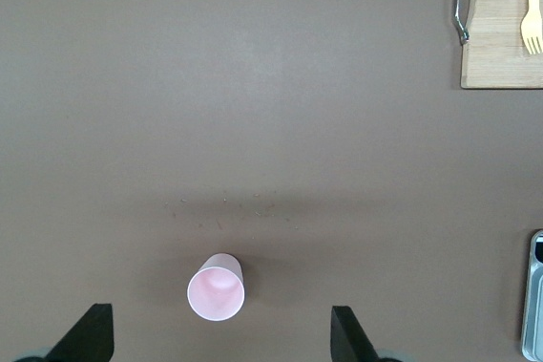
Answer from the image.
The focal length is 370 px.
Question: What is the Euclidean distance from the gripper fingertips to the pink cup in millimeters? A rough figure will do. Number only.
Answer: 415

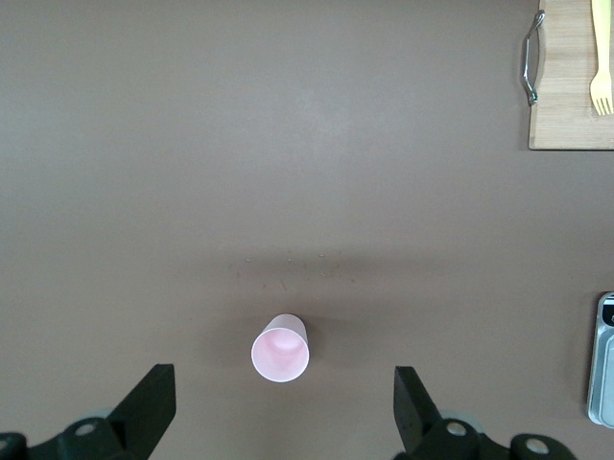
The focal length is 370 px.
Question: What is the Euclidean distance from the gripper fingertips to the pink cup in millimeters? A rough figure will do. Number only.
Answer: 411

